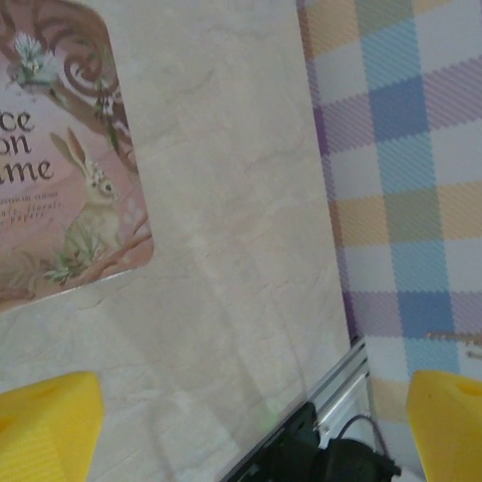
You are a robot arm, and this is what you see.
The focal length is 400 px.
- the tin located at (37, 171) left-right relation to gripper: Left.
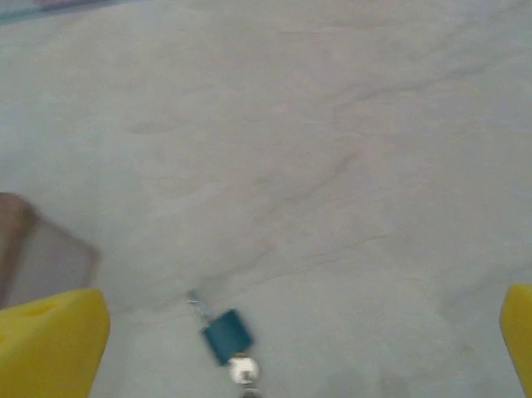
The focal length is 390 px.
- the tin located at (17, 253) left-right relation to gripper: Left.
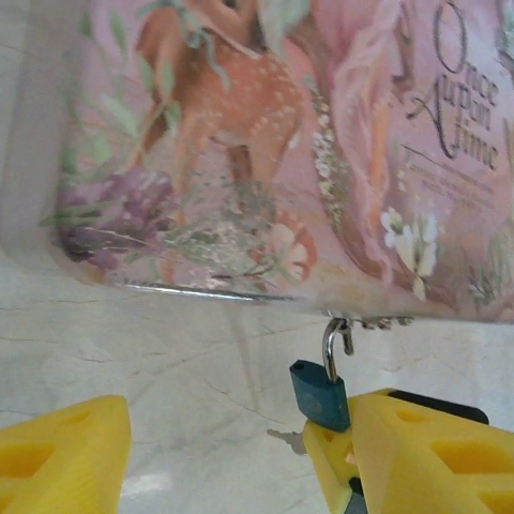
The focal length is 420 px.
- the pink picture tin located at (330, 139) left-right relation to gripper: Right.
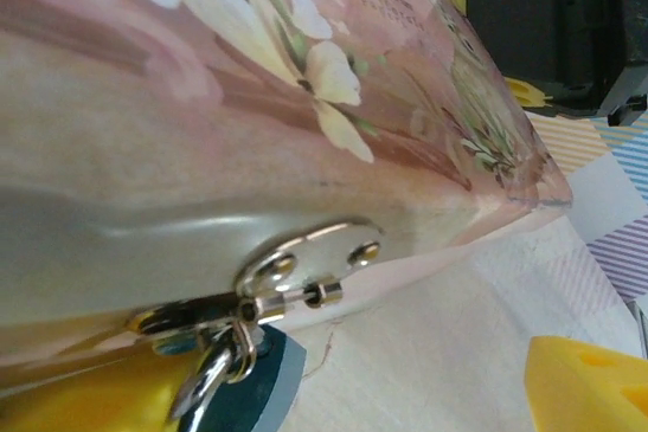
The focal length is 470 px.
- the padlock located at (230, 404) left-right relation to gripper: Left.
